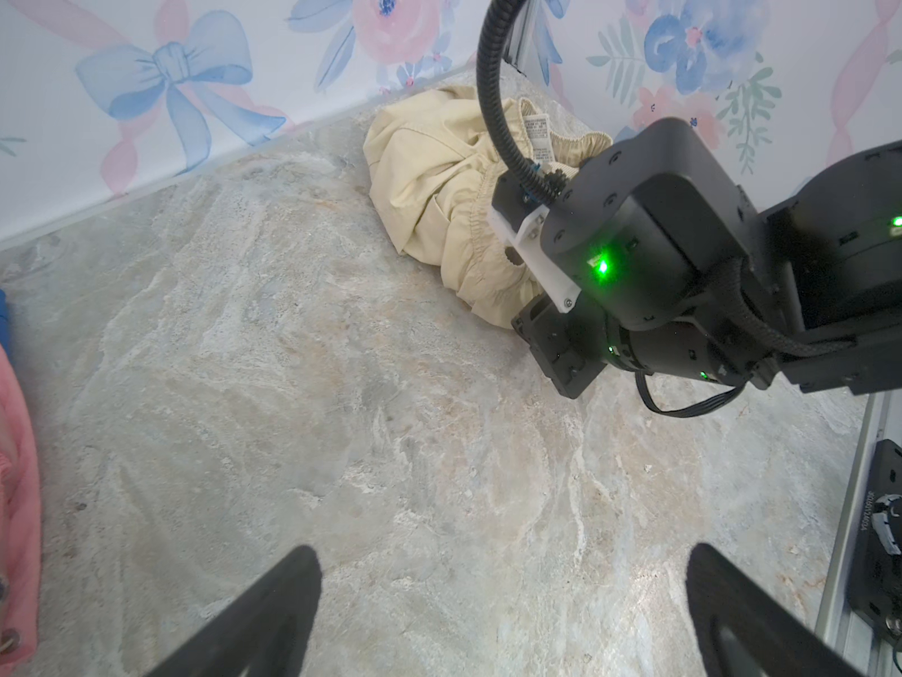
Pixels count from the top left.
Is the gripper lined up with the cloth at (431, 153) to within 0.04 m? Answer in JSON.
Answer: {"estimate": false}
